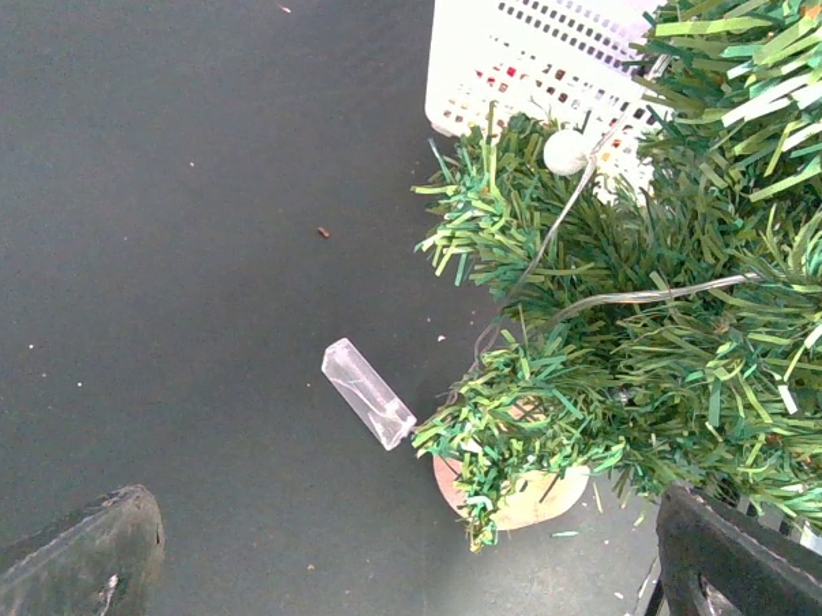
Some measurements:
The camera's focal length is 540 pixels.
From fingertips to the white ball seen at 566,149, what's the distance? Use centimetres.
roughly 14.4 cm
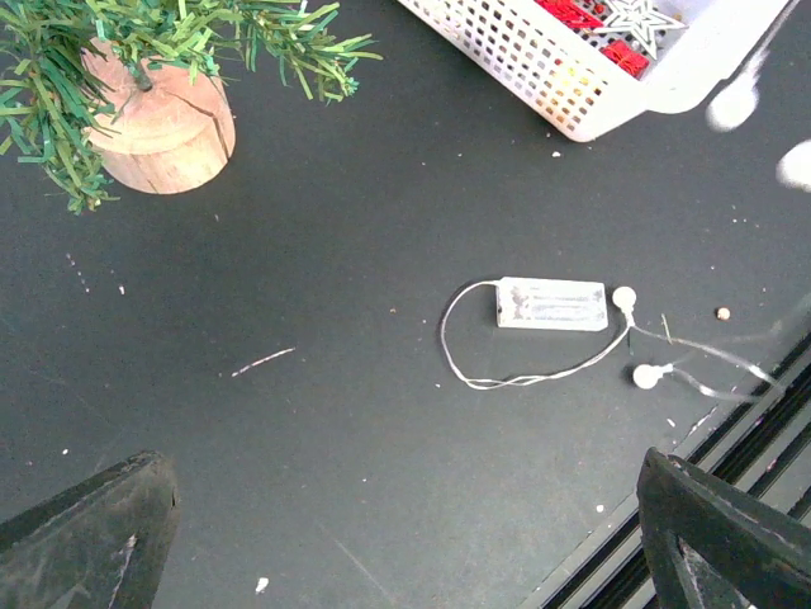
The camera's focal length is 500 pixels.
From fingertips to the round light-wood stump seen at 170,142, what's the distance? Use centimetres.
roughly 28.3 cm
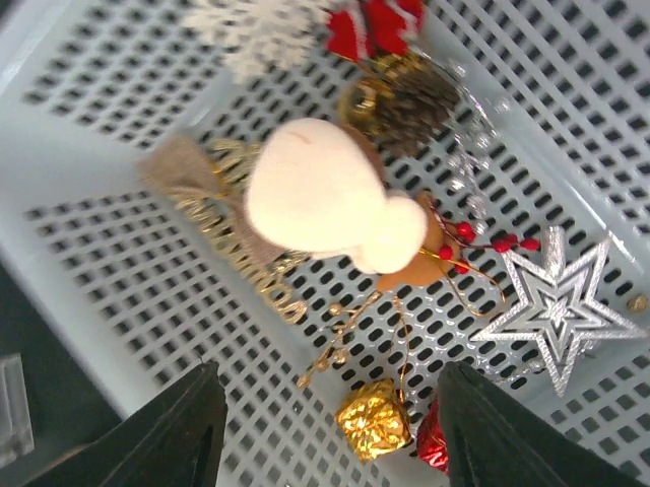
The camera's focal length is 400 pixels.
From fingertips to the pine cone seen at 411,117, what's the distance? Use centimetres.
roughly 16.0 cm
